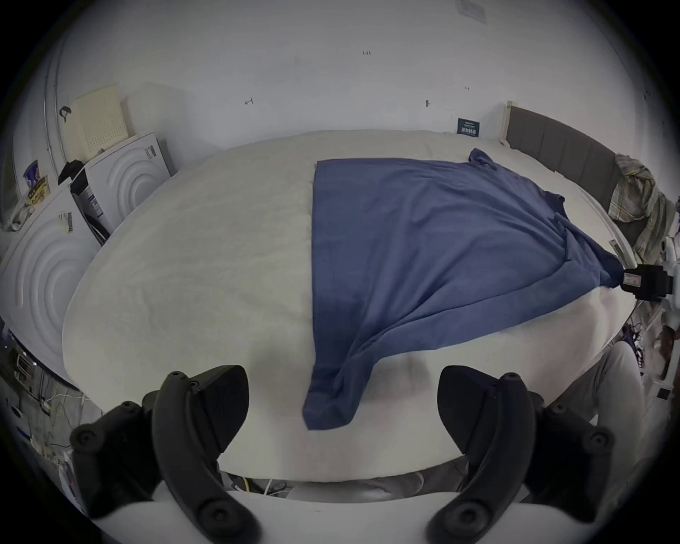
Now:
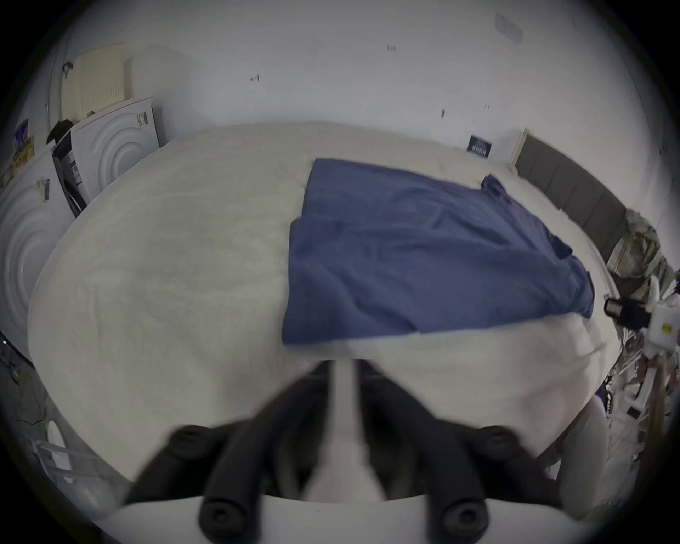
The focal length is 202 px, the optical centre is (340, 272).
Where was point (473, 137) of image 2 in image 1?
[460, 120]
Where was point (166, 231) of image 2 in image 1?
[203, 231]
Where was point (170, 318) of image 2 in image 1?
[218, 284]
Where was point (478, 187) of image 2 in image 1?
[465, 161]
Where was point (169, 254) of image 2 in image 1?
[210, 245]
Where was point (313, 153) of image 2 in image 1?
[314, 158]
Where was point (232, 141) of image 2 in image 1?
[241, 159]
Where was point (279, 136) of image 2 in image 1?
[282, 149]
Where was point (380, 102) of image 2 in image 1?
[367, 104]
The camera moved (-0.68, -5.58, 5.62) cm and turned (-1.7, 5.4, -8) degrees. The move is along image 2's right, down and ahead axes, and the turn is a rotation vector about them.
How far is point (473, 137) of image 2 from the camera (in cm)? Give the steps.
Match in image 1: (460, 120)
Lens distortion: too large to triangulate
Estimated depth: about 83.8 cm
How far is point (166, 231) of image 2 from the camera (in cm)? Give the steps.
Match in image 1: (203, 231)
Lens distortion: too large to triangulate
Estimated depth: about 20.9 cm
